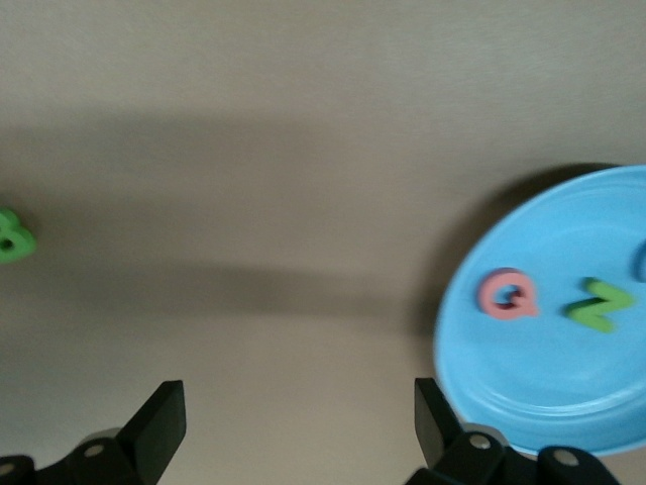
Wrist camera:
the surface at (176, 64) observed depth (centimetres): 20.4
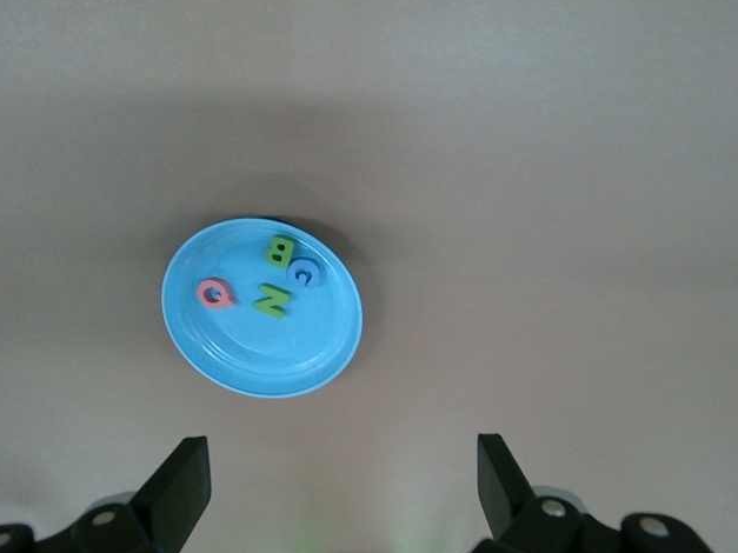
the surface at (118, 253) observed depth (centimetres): 45.8
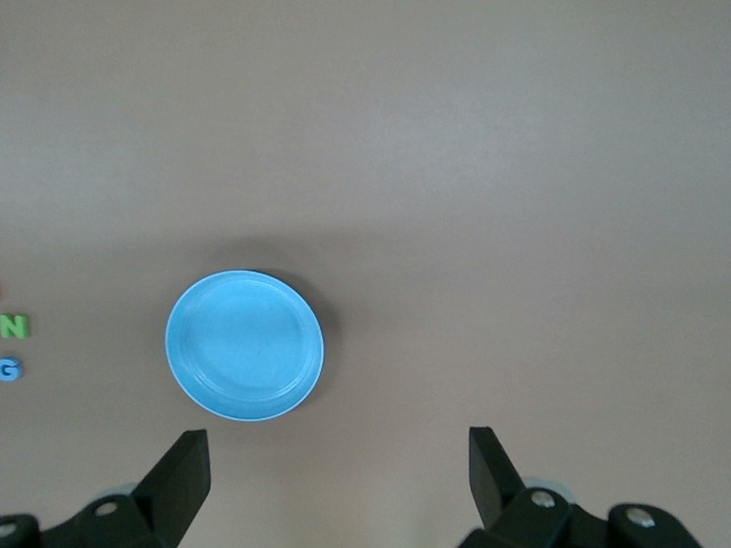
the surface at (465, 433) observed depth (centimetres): 59.0
